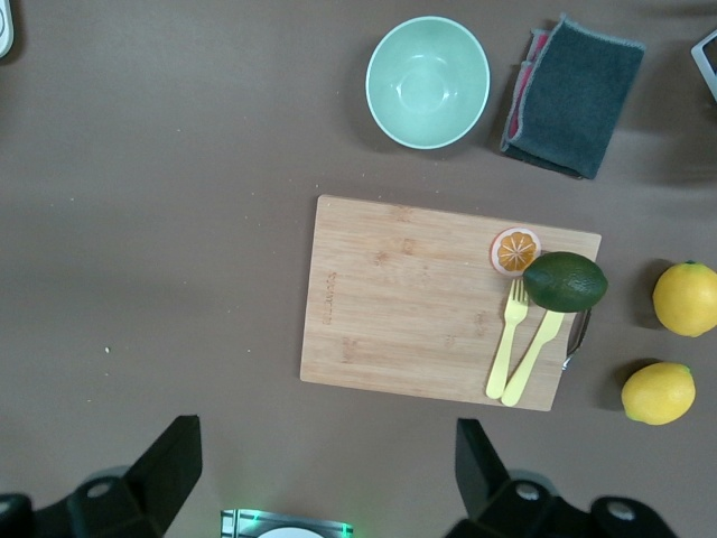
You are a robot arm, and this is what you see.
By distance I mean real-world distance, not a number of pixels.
Quick check: how far is pixel 499,141 from pixel 159,296? Roughly is fine. Tell me briefly. Answer: That's roughly 45 centimeters.
What's the depth of pixel 159,296 in this frame? Roughly is fine. Tell me briefly. Answer: 55 centimeters, roughly.
Work out how far pixel 499,141 is from the camera's viewpoint. Roughly is fine. Tell me briefly. Answer: 48 centimeters.
What's the depth to pixel 357,506? Roughly is fine. Tell me briefly. Answer: About 63 centimeters.
Measure how far pixel 586,212 and pixel 588,58 are from each other. Roughly is fine. Tell me briefly. Answer: Roughly 16 centimeters.
Give me the direct distance from pixel 215,390 to pixel 562,513. Roughly is fine. Tell me briefly. Answer: Somewhere around 55 centimeters.
